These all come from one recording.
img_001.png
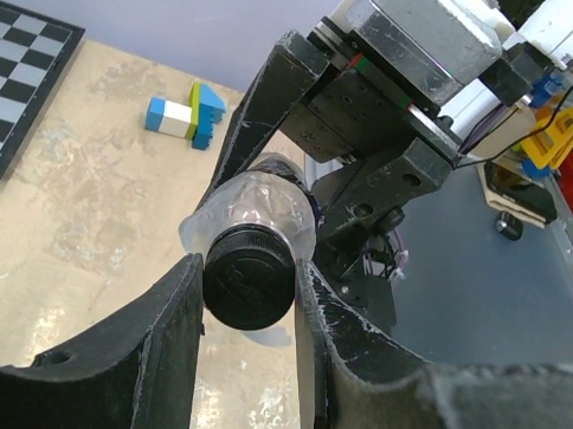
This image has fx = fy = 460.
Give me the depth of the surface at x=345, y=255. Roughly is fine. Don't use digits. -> six hundred eleven millimetres
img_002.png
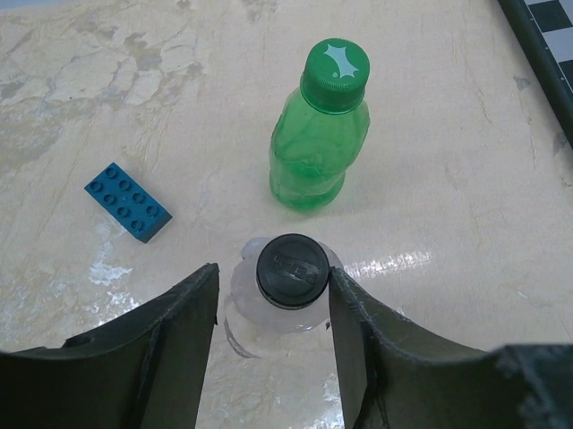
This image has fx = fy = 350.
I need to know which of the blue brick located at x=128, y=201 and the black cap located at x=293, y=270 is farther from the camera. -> the blue brick
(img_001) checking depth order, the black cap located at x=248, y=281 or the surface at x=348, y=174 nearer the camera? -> the black cap located at x=248, y=281
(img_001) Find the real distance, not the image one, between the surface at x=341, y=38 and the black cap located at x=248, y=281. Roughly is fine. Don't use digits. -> one hundred five millimetres
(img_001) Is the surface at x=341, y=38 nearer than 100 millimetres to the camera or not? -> no
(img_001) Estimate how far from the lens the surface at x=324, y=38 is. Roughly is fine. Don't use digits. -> one hundred eighty-three millimetres
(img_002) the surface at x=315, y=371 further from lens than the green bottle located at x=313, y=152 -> yes
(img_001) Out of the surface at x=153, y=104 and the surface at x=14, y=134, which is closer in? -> the surface at x=14, y=134
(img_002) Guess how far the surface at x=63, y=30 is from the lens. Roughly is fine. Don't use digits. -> three hundred forty-one millimetres
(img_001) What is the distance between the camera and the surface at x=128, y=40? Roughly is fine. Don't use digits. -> seven hundred eighteen millimetres
